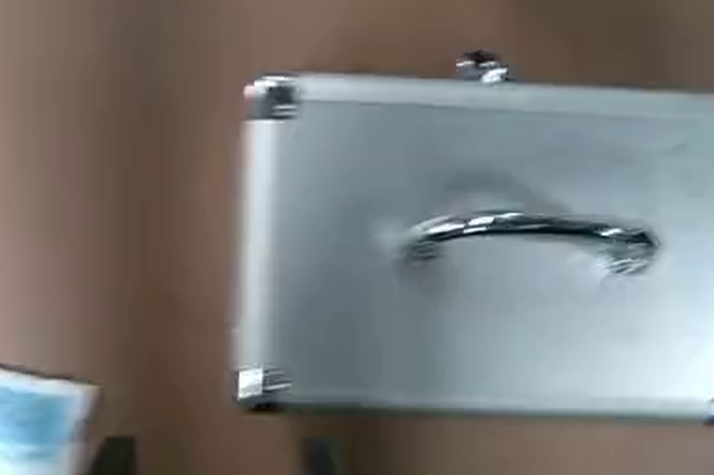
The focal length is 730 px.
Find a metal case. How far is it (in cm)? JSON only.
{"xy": [464, 245], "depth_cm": 33.6}
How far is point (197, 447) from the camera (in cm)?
49.0
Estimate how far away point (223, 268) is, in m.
0.483
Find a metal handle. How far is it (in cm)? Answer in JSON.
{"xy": [630, 245], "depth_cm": 33.9}
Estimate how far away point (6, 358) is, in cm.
48.3
